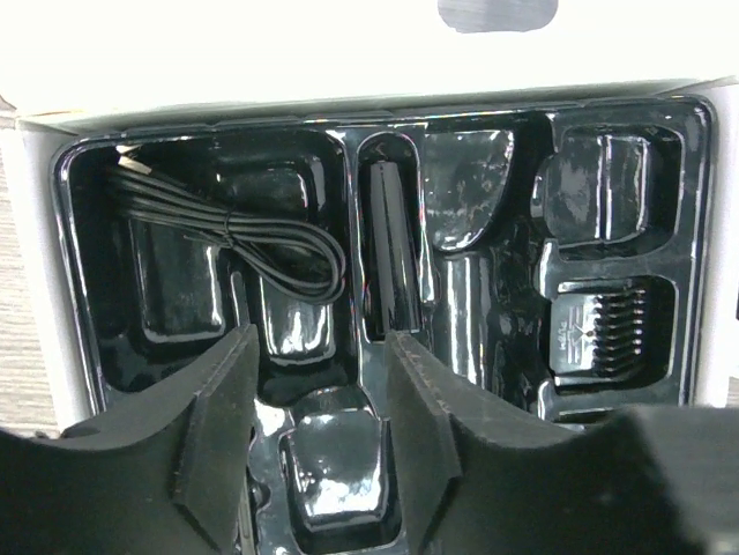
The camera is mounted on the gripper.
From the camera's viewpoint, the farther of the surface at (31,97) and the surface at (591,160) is the surface at (591,160).
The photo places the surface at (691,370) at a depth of 0.228 m.
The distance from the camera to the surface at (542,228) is 0.212 m.
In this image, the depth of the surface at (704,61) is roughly 0.194 m.
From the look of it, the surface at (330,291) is 0.201 m from the camera.
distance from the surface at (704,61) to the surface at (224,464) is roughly 0.215 m
